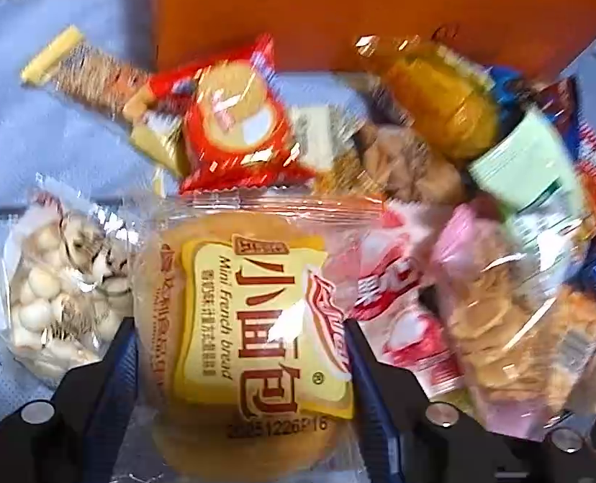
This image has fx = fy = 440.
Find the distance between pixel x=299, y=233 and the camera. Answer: 110 mm
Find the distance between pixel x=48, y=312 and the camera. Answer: 138 mm
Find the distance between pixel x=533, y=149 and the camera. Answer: 169 mm
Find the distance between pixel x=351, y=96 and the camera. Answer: 260 mm
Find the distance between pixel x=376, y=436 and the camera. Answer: 80 mm
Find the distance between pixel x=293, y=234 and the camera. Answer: 109 mm
